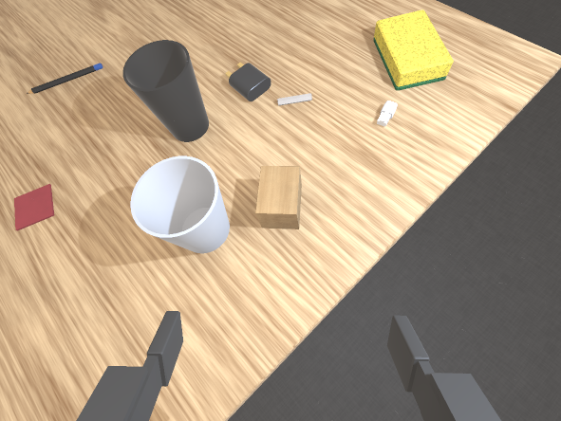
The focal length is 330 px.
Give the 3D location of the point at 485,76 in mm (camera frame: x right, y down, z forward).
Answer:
(262, -172, 429)

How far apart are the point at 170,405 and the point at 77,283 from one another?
0.18m

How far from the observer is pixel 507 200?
1111 mm

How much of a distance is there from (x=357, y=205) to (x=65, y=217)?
14.30 inches

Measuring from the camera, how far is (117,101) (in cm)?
48.4

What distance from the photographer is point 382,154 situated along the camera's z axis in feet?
1.31

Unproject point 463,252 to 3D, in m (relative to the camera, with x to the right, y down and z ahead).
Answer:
(0.580, 0.134, 1.058)

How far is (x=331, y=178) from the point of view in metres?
0.39

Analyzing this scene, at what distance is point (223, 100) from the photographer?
0.46 metres

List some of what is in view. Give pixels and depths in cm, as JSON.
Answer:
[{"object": "charger", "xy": [249, 81], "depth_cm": 44.2}, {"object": "tile", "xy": [33, 207], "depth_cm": 42.1}, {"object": "plug", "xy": [386, 113], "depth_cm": 40.8}, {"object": "sponge", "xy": [411, 50], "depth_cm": 41.9}, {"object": "block", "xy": [279, 197], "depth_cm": 34.1}, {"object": "cup", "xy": [181, 204], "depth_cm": 37.1}]

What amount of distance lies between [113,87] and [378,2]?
426mm

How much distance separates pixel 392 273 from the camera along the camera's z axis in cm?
105.5

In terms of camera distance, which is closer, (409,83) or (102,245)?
(102,245)

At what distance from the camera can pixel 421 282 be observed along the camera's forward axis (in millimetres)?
1035

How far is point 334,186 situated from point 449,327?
817mm

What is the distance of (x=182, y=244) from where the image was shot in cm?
31.4

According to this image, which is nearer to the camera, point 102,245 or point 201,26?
point 102,245

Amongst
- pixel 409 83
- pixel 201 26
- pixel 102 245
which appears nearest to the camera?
pixel 102 245
